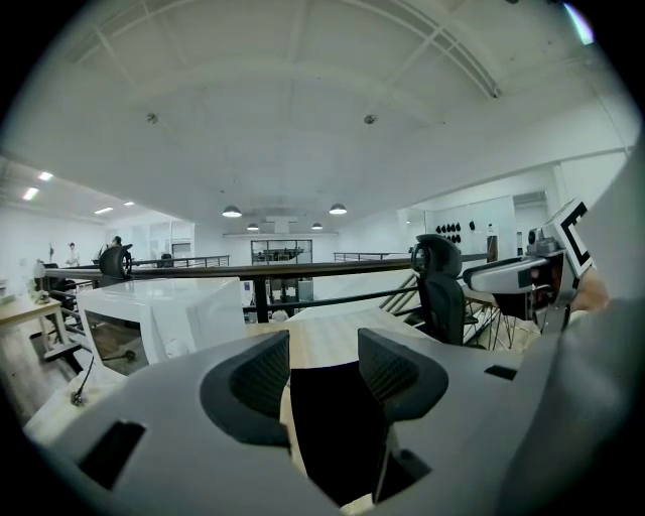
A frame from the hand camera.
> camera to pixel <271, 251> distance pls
Approx. 6507mm.
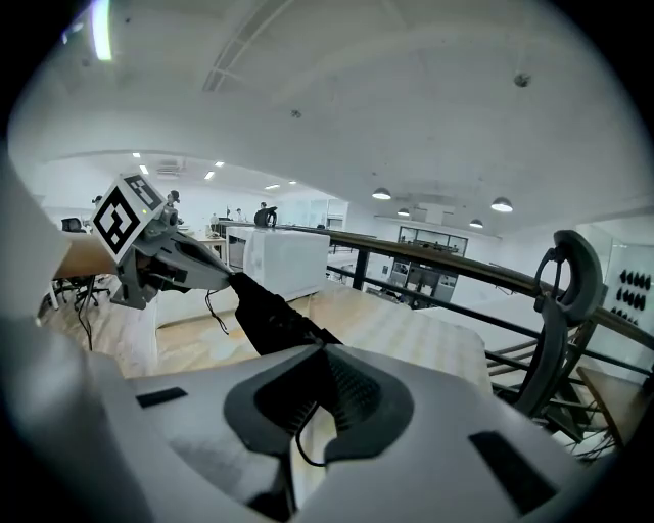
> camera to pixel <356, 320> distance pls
Approx. 503mm.
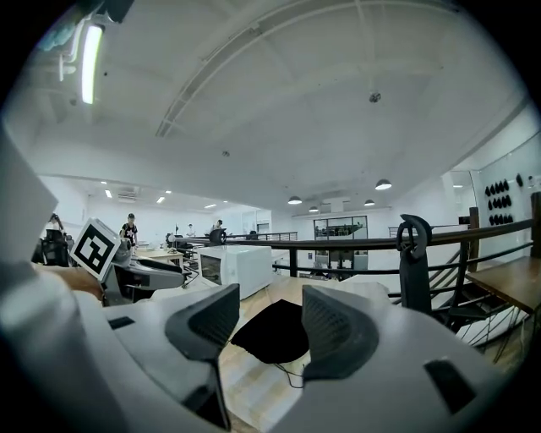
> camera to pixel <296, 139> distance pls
Approx. 2824mm.
